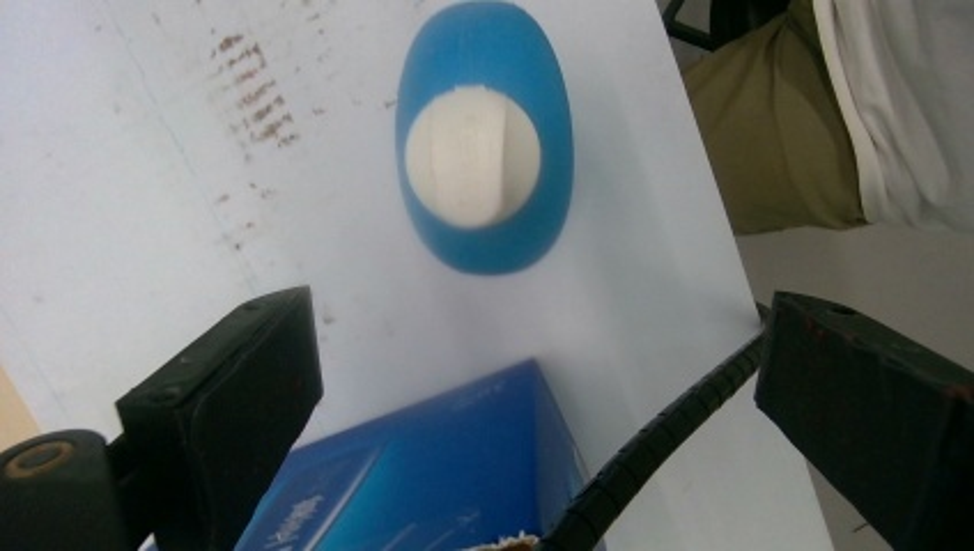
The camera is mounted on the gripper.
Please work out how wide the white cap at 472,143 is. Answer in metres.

0.034 m

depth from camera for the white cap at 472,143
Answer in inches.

4.5 in

